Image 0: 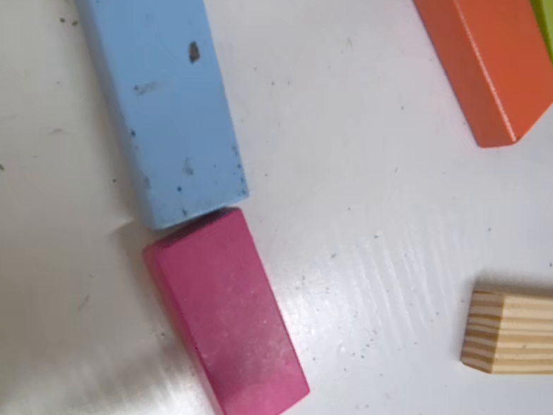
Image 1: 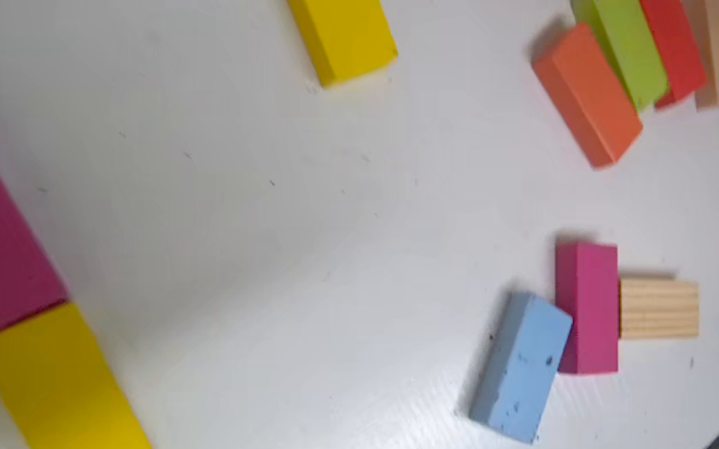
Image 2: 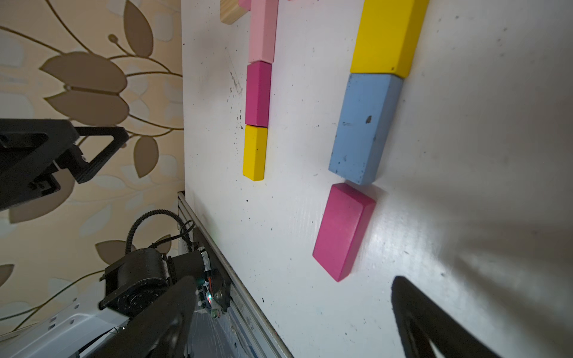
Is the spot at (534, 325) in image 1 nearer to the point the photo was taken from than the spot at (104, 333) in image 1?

no

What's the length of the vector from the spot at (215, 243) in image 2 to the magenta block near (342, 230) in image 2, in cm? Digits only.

30.8

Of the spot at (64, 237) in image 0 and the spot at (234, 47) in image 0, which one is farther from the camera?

spot at (234, 47) in image 0

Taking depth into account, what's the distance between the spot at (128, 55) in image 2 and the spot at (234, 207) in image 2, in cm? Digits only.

50.1

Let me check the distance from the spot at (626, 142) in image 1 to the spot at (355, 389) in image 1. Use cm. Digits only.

17.7

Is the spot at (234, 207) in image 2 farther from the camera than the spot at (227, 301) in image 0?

yes

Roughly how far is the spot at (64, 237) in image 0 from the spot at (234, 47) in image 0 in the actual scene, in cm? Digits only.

7.0

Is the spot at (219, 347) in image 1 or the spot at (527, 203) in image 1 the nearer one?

spot at (219, 347) in image 1

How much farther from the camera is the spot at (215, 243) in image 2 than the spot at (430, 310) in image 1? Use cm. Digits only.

13.1

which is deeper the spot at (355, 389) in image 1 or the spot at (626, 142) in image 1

spot at (626, 142) in image 1

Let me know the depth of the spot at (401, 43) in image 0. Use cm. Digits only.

17.5

